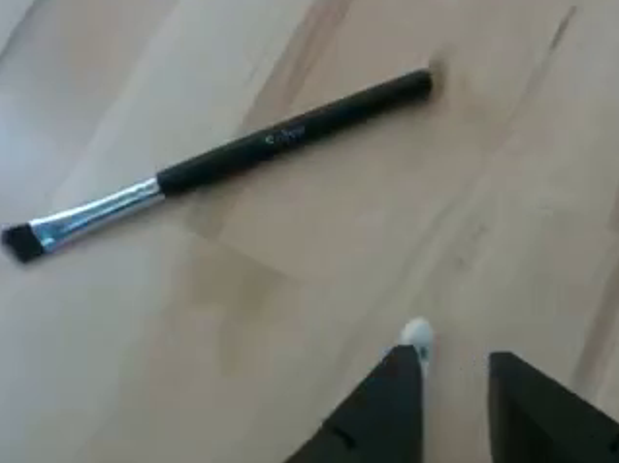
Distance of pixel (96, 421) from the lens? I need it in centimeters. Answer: Looks like 17.7 cm.
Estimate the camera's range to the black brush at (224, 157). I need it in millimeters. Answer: That's 188 mm.
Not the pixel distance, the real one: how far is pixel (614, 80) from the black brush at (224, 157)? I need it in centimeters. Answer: Approximately 11.2 cm.
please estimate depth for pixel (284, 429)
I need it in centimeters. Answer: Roughly 16.1 cm from the viewpoint.
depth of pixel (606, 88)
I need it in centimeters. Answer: Close to 16.6 cm.
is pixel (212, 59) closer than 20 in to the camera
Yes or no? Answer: Yes.
